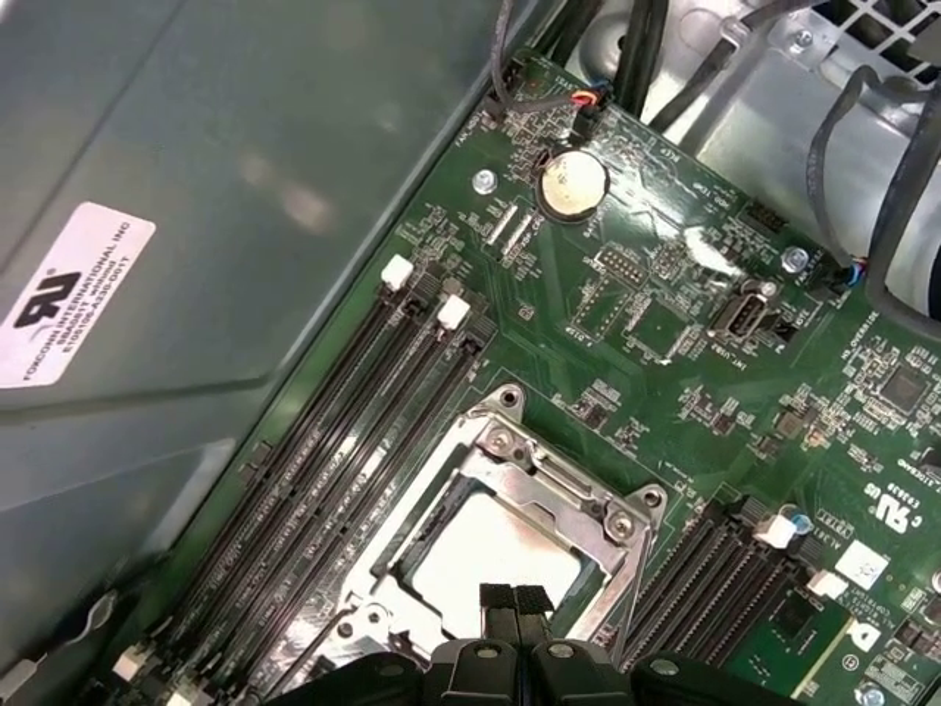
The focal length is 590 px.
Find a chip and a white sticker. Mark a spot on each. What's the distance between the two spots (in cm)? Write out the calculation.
Chip: at (906, 386), depth ~ 18.1 cm
White sticker: at (860, 565), depth ~ 18.3 cm
Offset in the image plane ~ 5.9 cm
Depth offset = 18.3 - 18.1 = 0.2 cm
Distance = sqrt(offset in the image plane**2 + depth offset**2) = sqrt(5.9**2 + 0.2**2) = 5.9 cm
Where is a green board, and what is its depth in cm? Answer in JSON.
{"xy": [606, 305], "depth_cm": 18.5}
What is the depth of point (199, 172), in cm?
8.9
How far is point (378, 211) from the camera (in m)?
0.176
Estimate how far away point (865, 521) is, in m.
0.183
